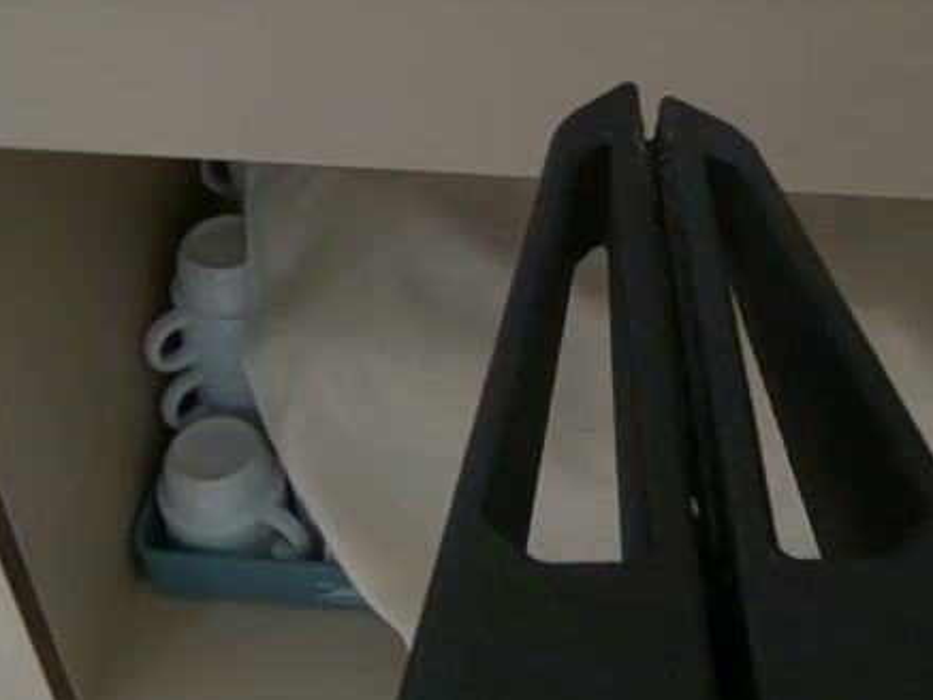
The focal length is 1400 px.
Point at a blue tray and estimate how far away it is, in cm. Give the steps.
Pixel: (191, 575)
Edges: (134, 534), (321, 605)
Size in the image = √((321 - 134)² + (605 - 534)²) = 200 px
True size ≈ 11.8 cm
Depth = focal length × true size / size in the image = 1400 × 11.8 / 200 = 82.6 cm
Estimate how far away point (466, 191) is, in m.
0.777
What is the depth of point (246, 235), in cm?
81.1
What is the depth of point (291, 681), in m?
0.779
